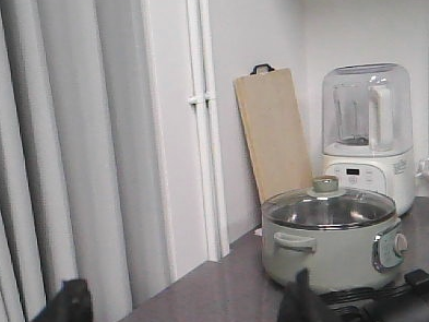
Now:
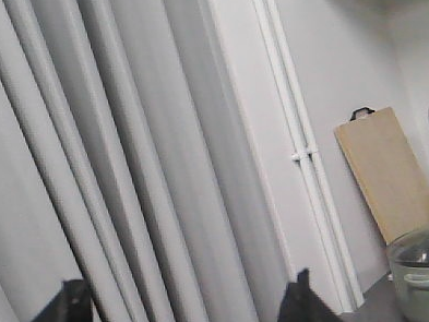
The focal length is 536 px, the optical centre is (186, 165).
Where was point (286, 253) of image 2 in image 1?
[166, 196]
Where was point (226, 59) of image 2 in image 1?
out of view
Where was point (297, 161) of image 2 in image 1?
[194, 104]
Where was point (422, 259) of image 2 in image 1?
[292, 219]
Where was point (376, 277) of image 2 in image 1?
[244, 230]
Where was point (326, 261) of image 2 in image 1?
[202, 207]
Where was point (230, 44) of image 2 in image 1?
out of view
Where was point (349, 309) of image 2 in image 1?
[214, 258]
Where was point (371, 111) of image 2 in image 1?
[271, 69]
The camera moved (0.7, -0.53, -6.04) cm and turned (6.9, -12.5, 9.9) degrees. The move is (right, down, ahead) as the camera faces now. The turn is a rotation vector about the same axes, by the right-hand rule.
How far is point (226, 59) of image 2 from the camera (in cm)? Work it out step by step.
Match in image 1: out of view, so can't triangulate
Estimated depth: about 110.6 cm
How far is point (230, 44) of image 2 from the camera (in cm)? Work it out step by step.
Match in image 1: out of view, so can't triangulate
Estimated depth: about 112.6 cm
